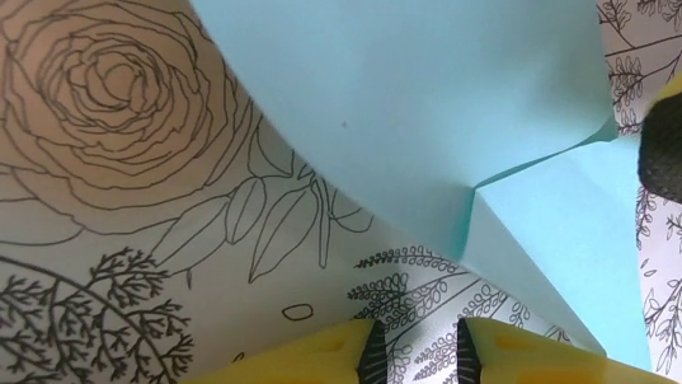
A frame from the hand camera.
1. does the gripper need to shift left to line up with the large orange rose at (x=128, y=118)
yes
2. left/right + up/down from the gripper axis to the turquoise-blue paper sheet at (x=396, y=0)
0.004m to the left / 0.058m up
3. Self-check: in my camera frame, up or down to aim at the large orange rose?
up
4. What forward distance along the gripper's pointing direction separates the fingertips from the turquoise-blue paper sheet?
approximately 0.023m
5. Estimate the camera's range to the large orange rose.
approximately 0.071m
